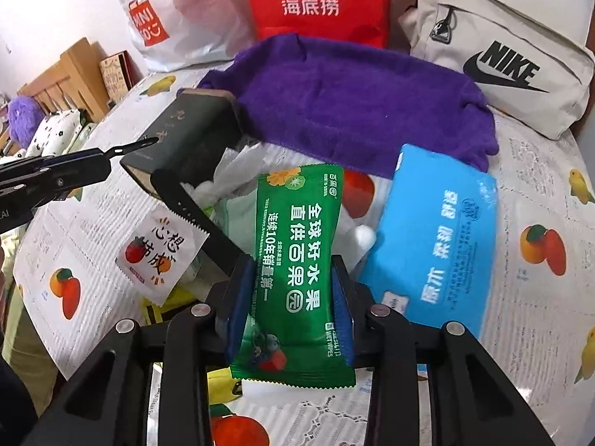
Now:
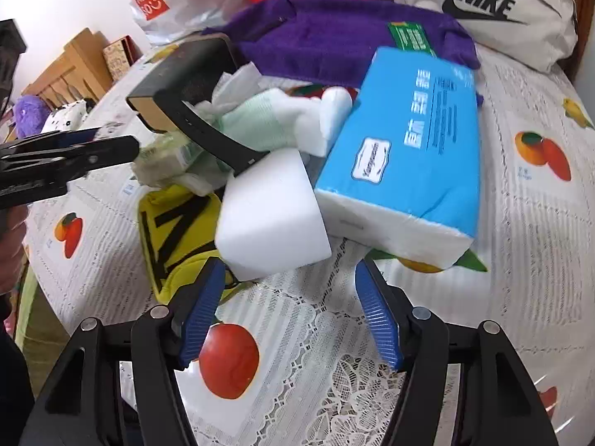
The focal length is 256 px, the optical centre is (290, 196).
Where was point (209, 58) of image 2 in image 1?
[212, 123]
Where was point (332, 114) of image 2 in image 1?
[357, 256]
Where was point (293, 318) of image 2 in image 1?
[299, 415]
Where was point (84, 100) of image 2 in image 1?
[78, 110]
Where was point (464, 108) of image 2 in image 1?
[484, 243]
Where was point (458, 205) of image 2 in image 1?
hidden
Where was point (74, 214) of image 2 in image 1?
[69, 271]
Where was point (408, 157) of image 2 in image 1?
[423, 314]
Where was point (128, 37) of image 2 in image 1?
[125, 52]
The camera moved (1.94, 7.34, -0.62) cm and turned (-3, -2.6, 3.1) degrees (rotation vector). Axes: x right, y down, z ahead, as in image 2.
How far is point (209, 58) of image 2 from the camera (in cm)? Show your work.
Same point in image 1: (212, 123)
Lens distortion: too large to triangulate
Estimated depth ≈ 24.0 cm
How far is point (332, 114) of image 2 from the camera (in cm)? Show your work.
Same point in image 1: (357, 256)
Lens distortion: small
With the camera's turn undone = (357, 256) rotated by (3, 2.6, -3.1) degrees = (372, 239)
Parallax in y = 239 - 114 = 125 px
Pixels from centre = 239 - 196 = 43 px
Depth = (focal length * move down - pixels from centre * move ahead) / parallax = (256 * 7.34 - 43 * (-0.62)) / 125 = (1879.04 - (-26.66)) / 125 = 1905.7 / 125 = 15.2 cm
